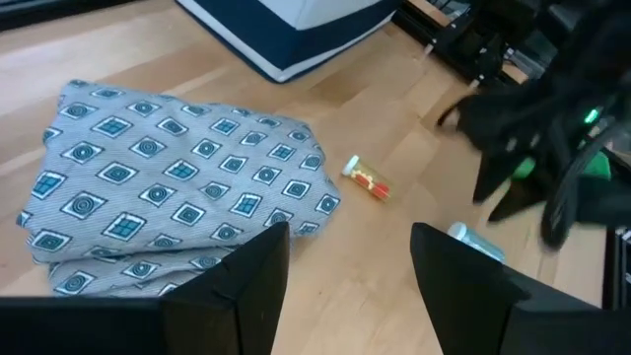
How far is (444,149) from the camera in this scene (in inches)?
18.47

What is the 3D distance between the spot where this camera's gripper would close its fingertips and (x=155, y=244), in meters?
0.17

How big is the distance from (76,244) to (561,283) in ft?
1.74

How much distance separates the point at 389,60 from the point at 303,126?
29.9cm

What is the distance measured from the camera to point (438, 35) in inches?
23.73

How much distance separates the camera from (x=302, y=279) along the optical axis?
0.962ft

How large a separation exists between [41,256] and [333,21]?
1.180 feet

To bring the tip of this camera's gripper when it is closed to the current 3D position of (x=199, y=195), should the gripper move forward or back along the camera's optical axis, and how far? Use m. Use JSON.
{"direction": "forward", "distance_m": 0.137}

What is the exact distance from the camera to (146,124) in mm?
252

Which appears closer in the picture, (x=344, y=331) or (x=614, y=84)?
(x=614, y=84)

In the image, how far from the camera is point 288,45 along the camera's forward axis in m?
0.36

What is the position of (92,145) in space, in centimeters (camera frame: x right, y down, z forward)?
(-16.1, -2.5, 22.5)

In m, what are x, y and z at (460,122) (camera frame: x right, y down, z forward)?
(0.130, -0.053, 0.291)

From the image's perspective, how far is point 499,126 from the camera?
0.866ft

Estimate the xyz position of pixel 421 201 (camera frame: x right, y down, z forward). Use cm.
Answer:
(12.9, 2.6, 39.9)

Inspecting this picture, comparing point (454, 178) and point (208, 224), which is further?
point (454, 178)

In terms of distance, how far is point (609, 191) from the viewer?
0.815 ft

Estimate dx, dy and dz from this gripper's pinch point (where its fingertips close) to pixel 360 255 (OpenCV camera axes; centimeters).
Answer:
(3.3, 5.8, 21.8)

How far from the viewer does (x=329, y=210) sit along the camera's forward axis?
0.909 feet

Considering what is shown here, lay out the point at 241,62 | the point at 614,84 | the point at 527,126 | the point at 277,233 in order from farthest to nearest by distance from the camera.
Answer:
the point at 241,62, the point at 527,126, the point at 614,84, the point at 277,233

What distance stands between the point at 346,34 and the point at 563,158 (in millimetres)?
315

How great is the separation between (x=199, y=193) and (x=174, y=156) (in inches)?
1.45

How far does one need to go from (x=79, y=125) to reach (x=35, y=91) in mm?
131

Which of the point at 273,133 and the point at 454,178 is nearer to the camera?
the point at 273,133

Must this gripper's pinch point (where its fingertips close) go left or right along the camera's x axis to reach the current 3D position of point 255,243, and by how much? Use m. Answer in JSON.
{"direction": "left", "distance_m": 0.027}

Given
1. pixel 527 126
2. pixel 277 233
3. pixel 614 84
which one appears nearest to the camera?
pixel 277 233

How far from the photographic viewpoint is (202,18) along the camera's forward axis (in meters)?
0.42
